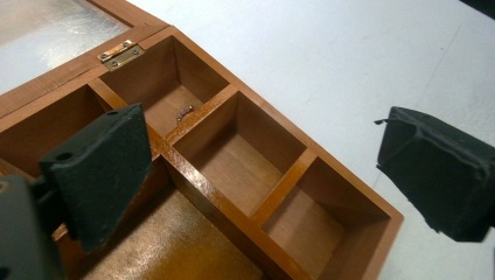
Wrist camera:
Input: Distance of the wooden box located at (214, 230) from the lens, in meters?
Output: 0.168 meters
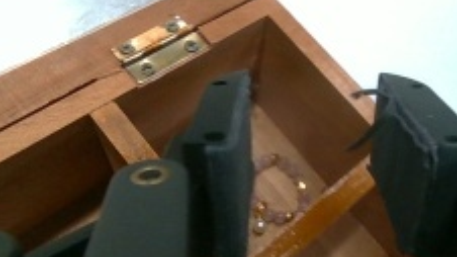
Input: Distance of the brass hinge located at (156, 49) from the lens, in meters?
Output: 0.130 meters
